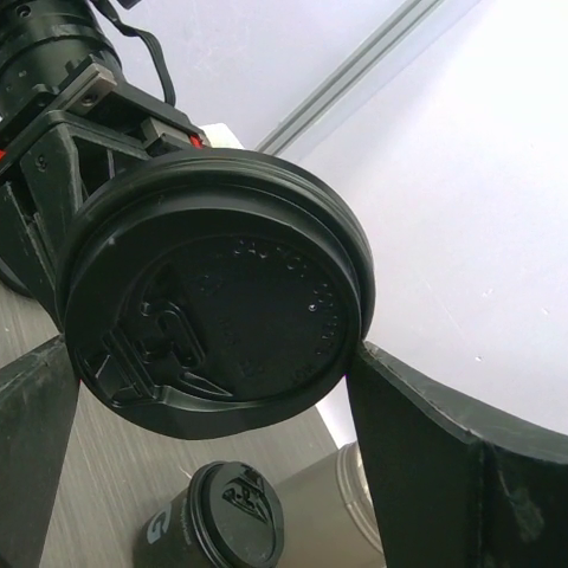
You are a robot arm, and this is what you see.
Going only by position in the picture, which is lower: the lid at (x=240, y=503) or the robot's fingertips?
The lid at (x=240, y=503) is lower in the picture.
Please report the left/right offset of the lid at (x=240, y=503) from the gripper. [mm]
Should be 17 mm to the right.
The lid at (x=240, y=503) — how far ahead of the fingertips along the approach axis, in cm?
About 4.1 cm.
